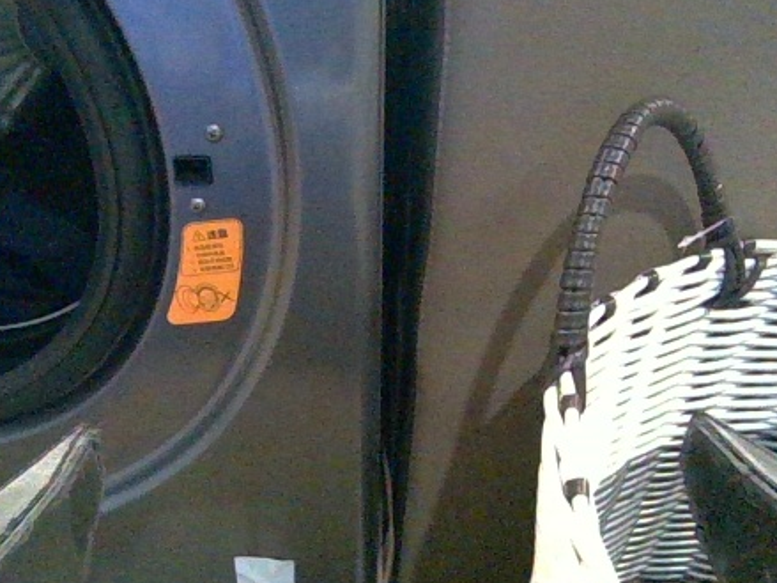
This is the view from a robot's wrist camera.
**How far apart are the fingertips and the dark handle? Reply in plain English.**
Measured from the fingertips, the dark handle is 163 millimetres away.

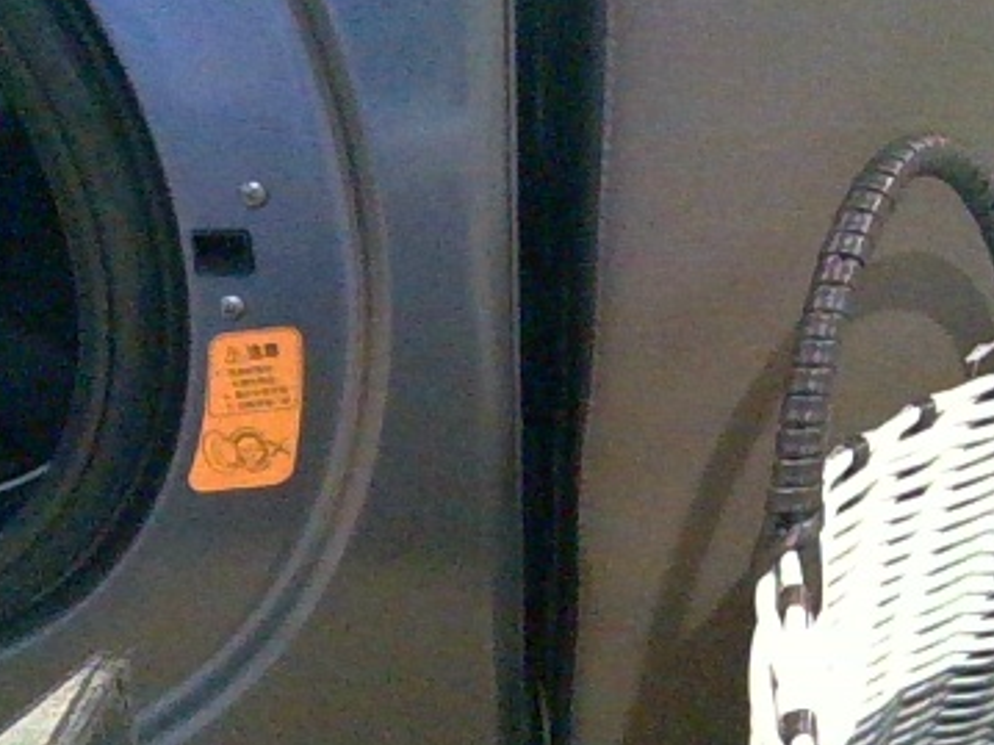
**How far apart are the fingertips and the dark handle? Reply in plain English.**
Measured from the fingertips, the dark handle is 211 millimetres away.

